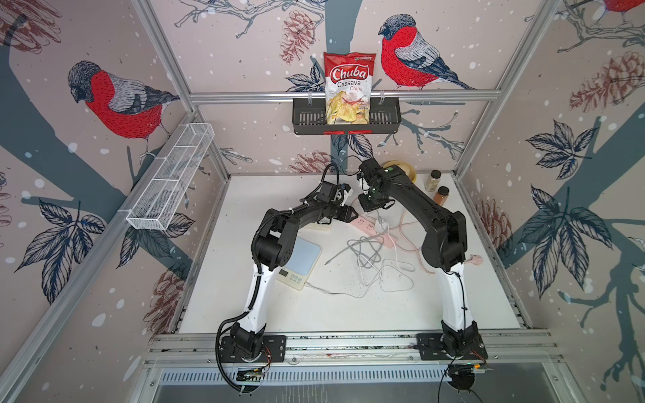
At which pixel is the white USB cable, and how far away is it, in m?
(364, 296), 0.853 m
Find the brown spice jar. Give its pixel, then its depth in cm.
(440, 197), 103.5 cm
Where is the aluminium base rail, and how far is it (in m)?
(527, 346), 0.760 m
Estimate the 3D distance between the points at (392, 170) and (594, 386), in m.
0.781
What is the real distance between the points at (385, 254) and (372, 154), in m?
0.516
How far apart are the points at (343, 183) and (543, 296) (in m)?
0.766
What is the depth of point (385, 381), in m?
0.697
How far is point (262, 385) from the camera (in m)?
0.694
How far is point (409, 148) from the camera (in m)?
1.198
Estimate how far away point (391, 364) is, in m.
0.727
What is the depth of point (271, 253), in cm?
60.1
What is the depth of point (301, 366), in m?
0.721
